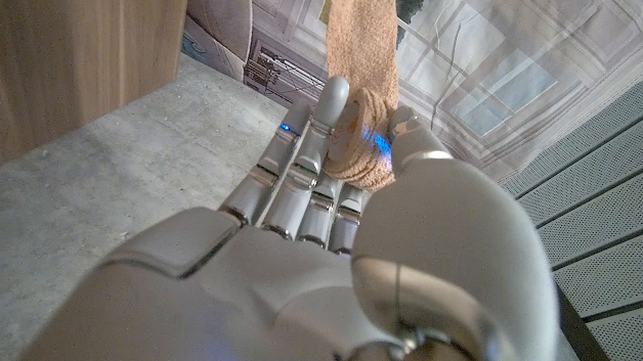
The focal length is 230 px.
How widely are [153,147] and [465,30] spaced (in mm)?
668

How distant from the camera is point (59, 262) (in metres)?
0.278

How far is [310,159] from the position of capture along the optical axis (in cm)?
12.0

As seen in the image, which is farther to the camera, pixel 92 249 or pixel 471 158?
pixel 471 158

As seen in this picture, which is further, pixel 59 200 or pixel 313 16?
pixel 313 16

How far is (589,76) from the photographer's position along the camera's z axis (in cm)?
46.0

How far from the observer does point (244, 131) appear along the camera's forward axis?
0.615 metres

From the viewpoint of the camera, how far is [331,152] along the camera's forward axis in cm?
13.2

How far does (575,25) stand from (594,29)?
32 mm

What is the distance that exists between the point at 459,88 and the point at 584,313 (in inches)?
39.69

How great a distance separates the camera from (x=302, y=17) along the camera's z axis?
519 millimetres

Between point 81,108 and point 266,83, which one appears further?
point 266,83

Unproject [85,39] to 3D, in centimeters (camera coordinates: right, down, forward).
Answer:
(-33.4, -18.4, 33.3)

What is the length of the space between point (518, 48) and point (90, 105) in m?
0.803

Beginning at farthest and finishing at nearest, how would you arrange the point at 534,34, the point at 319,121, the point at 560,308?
the point at 560,308, the point at 534,34, the point at 319,121

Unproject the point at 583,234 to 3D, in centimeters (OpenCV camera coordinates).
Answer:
(113.3, 21.9, 96.6)

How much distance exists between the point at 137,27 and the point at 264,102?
1.240 feet

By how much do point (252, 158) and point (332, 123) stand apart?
0.475 m

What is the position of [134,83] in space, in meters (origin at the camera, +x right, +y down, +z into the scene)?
(-0.369, -0.177, 0.461)

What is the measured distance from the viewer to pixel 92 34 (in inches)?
13.34

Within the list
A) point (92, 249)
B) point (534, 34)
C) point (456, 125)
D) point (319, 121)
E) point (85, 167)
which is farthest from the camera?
point (456, 125)

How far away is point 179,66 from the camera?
63.4 centimetres

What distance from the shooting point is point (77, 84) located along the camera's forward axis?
0.351m
